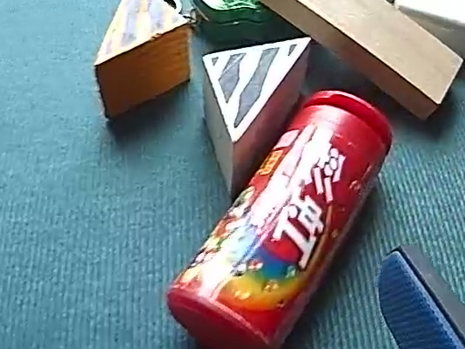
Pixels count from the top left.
- Determine the physical width of the red candy tube.
- 0.032 m
